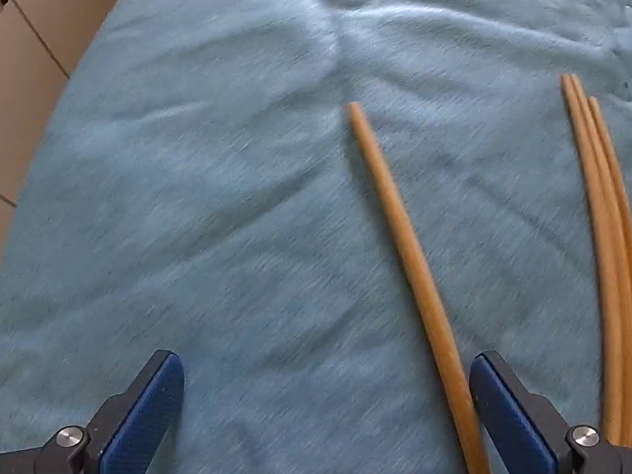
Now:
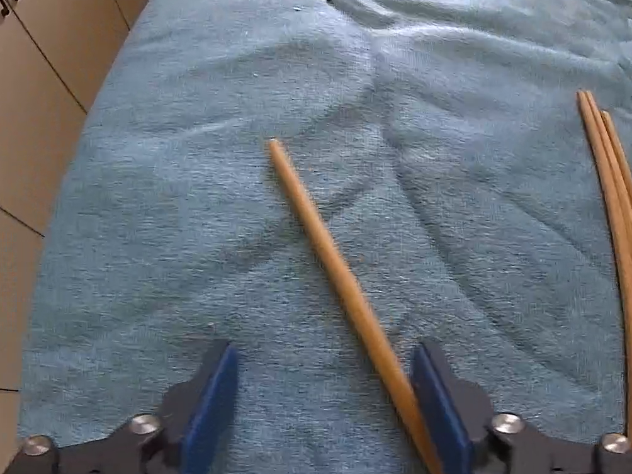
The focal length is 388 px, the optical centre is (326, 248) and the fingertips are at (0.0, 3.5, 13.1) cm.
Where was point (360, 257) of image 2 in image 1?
[304, 246]
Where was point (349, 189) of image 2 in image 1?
[299, 174]
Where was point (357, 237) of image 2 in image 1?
[303, 224]
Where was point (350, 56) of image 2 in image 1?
[314, 38]
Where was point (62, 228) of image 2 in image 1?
[22, 216]
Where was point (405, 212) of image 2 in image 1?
[357, 199]
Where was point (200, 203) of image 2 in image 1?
[150, 189]
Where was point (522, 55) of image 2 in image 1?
[503, 38]
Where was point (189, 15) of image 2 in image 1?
[161, 1]
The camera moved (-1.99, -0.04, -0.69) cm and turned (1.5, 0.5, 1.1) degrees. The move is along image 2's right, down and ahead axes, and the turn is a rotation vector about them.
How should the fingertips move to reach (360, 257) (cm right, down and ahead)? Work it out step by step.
In image 1: (304, 246)
Lens distortion: small
Without the rotation = (304, 246) rotated by (-1.5, -0.5, -1.1) degrees = (301, 257)
Parallax in x = 301 - 360 = -59 px
Pixels from centre = 301 - 326 = -25 px
Depth = (focal length × move right - pixels from centre × move ahead) / parallax = (388 × (-1.99) - (-25) × (-0.69)) / (-59) = (-772.12 - 17.25) / (-59) = -789.37 / (-59) = 13.4 cm
Right of the camera = (x - centre x) × depth / focal length = (360 - 326) × 13.4 / 388 = 1.2 cm
Down from the camera = (y - centre y) × depth / focal length = (257 - 248) × 13.4 / 388 = 0.3 cm
From the fingertips = (right, down, depth) - fingertips = (1.2, 0.3, 13.4) - (0.0, 3.5, 13.1) = (1.2, -3.2, 0.3) cm
Between the fingers? no
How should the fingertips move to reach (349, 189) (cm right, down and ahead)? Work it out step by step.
In image 1: (299, 174)
Lens distortion: small
Without the rotation = (299, 174) rotated by (-1.5, -0.5, -1.1) degrees = (294, 185)
Parallax in x = 294 - 349 = -55 px
Pixels from centre = 294 - 326 = -32 px
Depth = (focal length × move right - pixels from centre × move ahead) / parallax = (388 × (-1.99) - (-32) × (-0.69)) / (-55) = (-772.12 - 22.08) / (-55) = -794.2 / (-55) = 14.4 cm
Right of the camera = (x - centre x) × depth / focal length = (349 - 326) × 14.4 / 388 = 0.9 cm
Down from the camera = (y - centre y) × depth / focal length = (189 - 248) × 14.4 / 388 = -2.2 cm
From the fingertips = (right, down, depth) - fingertips = (0.9, -2.2, 14.4) - (0.0, 3.5, 13.1) = (0.9, -5.7, 1.3) cm
Between the fingers? no
